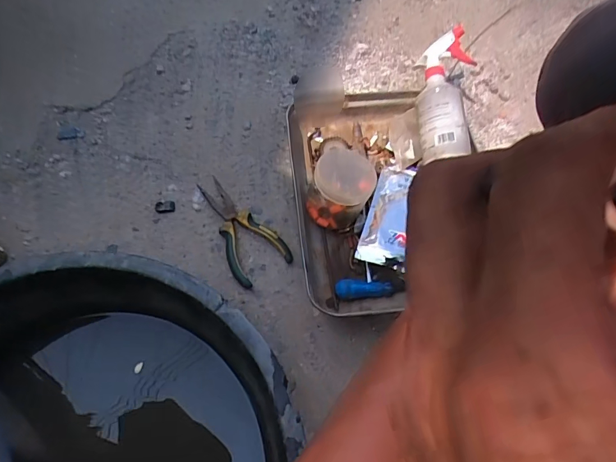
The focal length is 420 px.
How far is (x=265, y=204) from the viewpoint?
0.66 metres

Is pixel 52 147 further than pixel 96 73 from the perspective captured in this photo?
No

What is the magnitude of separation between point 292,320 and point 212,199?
0.732 feet

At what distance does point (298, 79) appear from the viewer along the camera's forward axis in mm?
777

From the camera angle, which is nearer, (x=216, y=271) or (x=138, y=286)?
(x=138, y=286)

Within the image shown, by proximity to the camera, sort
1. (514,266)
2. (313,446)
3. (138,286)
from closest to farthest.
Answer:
1. (514,266)
2. (313,446)
3. (138,286)

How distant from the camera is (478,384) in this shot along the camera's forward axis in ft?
0.25

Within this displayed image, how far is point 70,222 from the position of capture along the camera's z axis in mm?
643

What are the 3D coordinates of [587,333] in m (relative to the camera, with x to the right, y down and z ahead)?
(0.048, 0.018, 0.073)

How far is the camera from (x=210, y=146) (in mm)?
720

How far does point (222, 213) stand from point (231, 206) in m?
0.02

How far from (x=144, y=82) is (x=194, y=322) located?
0.50 metres

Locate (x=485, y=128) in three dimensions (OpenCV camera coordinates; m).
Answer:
(0.307, -0.179, 0.737)

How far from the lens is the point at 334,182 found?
58.1cm

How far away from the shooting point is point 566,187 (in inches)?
3.25

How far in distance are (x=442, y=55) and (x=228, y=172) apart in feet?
1.25

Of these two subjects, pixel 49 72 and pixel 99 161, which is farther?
pixel 49 72

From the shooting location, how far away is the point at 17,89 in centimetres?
78.3

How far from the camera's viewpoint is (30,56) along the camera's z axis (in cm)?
80.9

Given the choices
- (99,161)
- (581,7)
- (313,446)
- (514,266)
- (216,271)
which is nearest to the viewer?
(514,266)

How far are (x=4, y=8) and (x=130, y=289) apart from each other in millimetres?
744

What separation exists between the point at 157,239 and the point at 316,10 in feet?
1.90

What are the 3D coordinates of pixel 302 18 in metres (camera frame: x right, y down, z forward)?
(-0.012, -0.423, 0.844)
